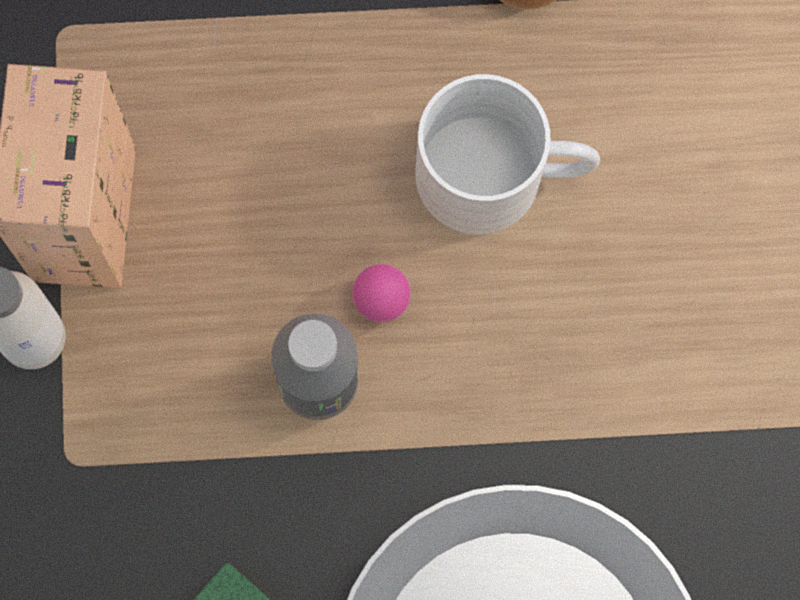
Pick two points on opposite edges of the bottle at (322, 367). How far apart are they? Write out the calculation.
Actual size: about 5.3 cm
Endpoints: (273, 367), (357, 367)
Size in pixels = 357 - 273 = 84 px
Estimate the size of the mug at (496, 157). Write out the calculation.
Actual size: about 10.2 cm
Endpoints: (448, 85), (529, 206)
Size in pixels = sqrt((529 - 448)^2 + (206 - 85)^2) = 146 px
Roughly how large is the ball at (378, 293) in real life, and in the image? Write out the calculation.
Actual size: about 3.9 cm
Endpoints: (352, 293), (410, 293)
Size in pixels = 410 - 352 = 58 px
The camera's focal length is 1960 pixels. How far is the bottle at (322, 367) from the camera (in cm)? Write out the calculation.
Depth = focal length * actual size / size in pixels = 1960 * 5.3 / 84 = 123.7 cm
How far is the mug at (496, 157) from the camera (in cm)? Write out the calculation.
Depth = focal length * actual size / size in pixels = 1960 * 10.2 / 146 = 136.9 cm
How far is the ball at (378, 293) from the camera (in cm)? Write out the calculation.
Depth = focal length * actual size / size in pixels = 1960 * 3.9 / 58 = 131.8 cm
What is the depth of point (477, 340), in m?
1.347
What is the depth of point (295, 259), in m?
1.358
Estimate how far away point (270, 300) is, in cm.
135.1
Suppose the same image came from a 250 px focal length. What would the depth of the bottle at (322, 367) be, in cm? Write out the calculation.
Depth = focal length * actual size / size in pixels = 250 * 5.3 / 84 = 15.8 cm
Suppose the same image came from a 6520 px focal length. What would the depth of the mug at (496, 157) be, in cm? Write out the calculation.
Depth = focal length * actual size / size in pixels = 6520 * 10.2 / 146 = 455.5 cm
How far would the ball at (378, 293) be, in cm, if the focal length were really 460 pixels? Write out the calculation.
Depth = focal length * actual size / size in pixels = 460 * 3.9 / 58 = 30.9 cm
